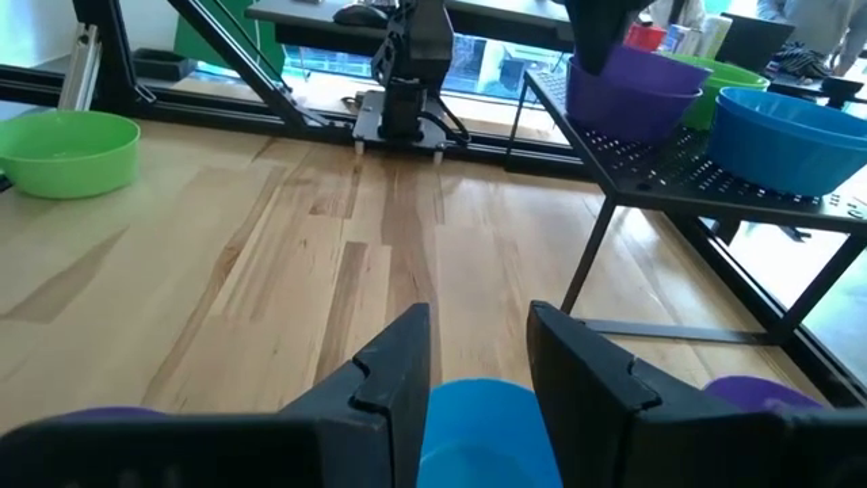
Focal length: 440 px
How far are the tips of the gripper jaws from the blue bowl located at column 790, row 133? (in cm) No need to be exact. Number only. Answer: 33
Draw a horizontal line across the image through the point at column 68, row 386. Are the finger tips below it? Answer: no
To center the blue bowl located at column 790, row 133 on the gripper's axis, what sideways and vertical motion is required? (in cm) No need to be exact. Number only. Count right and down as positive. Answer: (24, -2)
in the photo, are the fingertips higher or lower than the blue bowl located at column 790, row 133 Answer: lower
